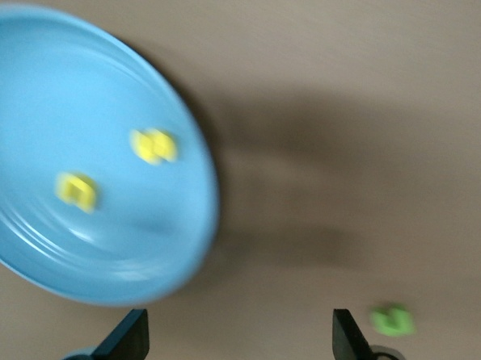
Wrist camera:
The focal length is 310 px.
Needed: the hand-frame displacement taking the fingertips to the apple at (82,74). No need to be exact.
Not in the image.
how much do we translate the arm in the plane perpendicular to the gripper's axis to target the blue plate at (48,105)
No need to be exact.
13 cm to the left, then 12 cm up.
